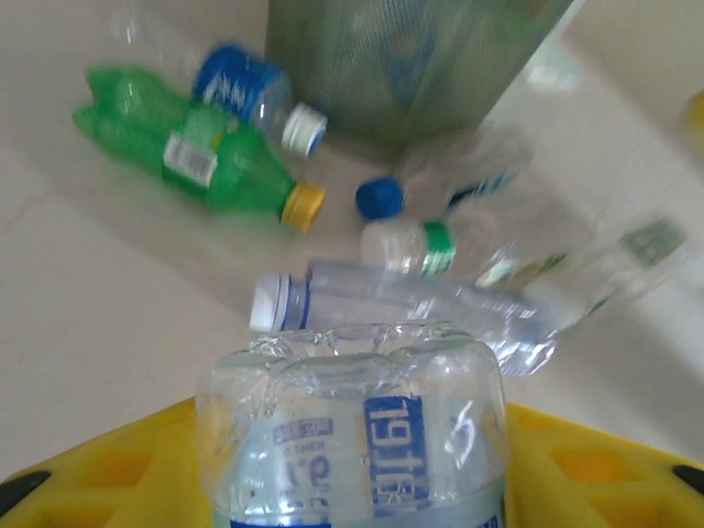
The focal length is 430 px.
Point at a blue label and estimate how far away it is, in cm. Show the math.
Location: (231, 81)
Endpoints: (203, 66), (259, 93)
Apparent span = sqrt((259 - 203)^2 + (93 - 66)^2) = 62 px
True span ≈ 4.3 cm
Distance = focal length * true span / apparent span = 430 * 4.3 / 62 = 29.8 cm
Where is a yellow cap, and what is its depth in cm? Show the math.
Location: (306, 198)
Endpoints: (293, 226), (312, 185)
Apparent span = sqrt((312 - 293)^2 + (226 - 185)^2) = 45 px
True span ≈ 2.8 cm
Distance = focal length * true span / apparent span = 430 * 2.8 / 45 = 26.8 cm
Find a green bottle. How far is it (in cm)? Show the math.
Location: (209, 154)
Endpoints: (92, 92), (316, 213)
Apparent span = sqrt((316 - 92)^2 + (213 - 92)^2) = 255 px
True span ≈ 15.5 cm
Distance = focal length * true span / apparent span = 430 * 15.5 / 255 = 26.1 cm
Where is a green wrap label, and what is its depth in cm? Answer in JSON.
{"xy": [441, 248], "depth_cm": 27.7}
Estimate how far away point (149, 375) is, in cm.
22.7
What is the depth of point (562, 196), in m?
0.428
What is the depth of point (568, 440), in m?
0.071
